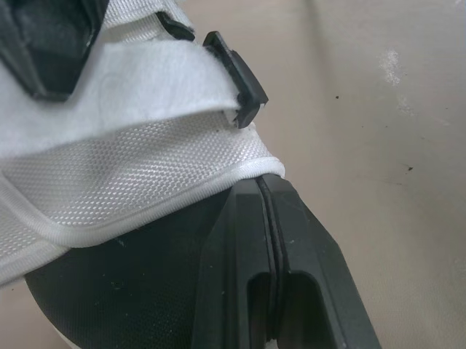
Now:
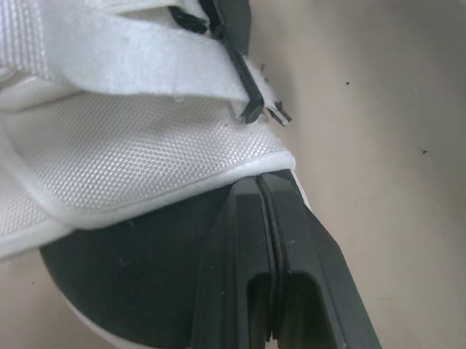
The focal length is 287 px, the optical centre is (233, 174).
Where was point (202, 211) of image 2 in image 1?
[198, 217]
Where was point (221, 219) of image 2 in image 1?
on the gripper
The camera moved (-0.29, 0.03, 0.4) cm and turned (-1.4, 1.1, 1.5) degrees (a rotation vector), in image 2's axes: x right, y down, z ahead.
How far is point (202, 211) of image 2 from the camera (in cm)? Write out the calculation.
Match in image 1: (198, 217)
Lens distortion: small
Without the rotation = (198, 217) rotated by (1.4, -1.1, -1.5) degrees = (194, 211)
Shift in x = 194 − 202 = -8 px, too small to triangulate
Depth by eye ≈ 8.8 cm
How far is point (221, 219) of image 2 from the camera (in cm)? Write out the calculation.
Match in image 1: it moves with the camera, so can't triangulate
Depth by eye ≈ 7.1 cm
